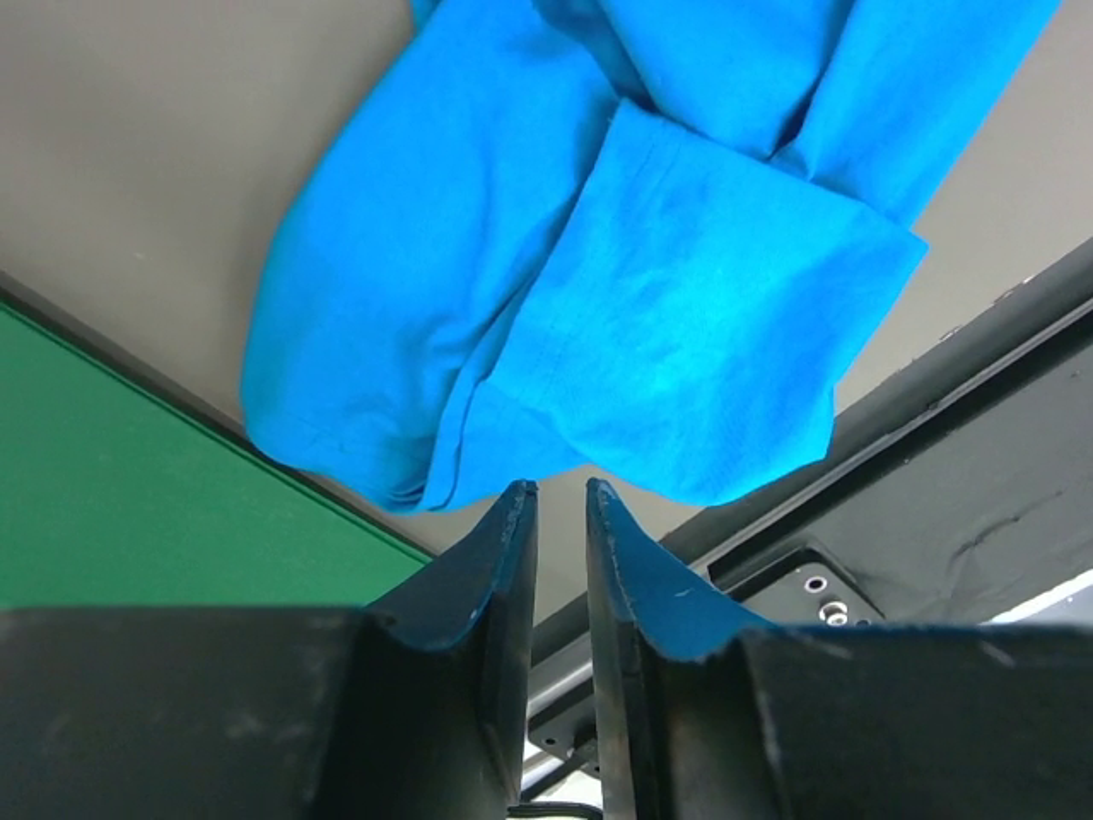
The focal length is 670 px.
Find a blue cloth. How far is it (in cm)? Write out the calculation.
Location: (605, 234)
Edge pixels: (268, 256), (919, 256)
Apparent size = 919 - 268 = 651 px
Real size ≈ 21.5 cm
Distance = focal length × real size / apparent size = 670 × 21.5 / 651 = 22.1 cm
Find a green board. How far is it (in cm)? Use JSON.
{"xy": [130, 504], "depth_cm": 27.2}
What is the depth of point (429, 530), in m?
0.307
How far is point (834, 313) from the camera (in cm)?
21.6
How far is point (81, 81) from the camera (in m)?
0.206
